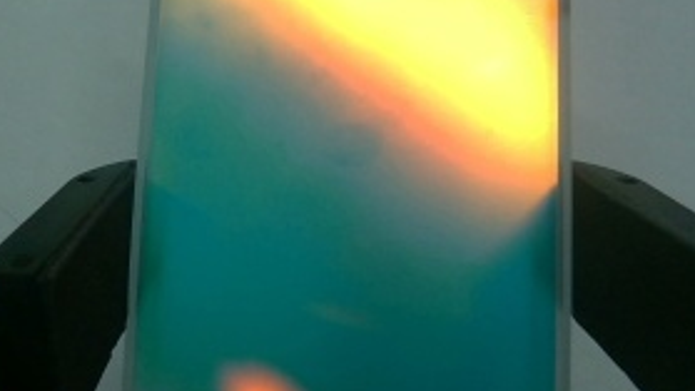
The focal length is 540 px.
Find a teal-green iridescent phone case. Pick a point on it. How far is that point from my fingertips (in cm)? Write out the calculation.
Where the fingertips would meet: at (338, 198), depth ≈ 11.2 cm
Teal-green iridescent phone case: at (349, 317), depth ≈ 8.2 cm
Ahead = object depth - fingertip depth = 8.2 - 11.2 = -3.0 cm
Right of the fingertips ≈ -0.1 cm
Down from the fingertips ≈ 1.6 cm
Distance = √(ahead² + right² + down²) = √((-3.0)² + (-0.1)² + 1.6²) = 3.4 cm
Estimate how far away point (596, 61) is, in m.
0.160
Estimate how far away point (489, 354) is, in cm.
8.0
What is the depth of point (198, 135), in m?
0.083
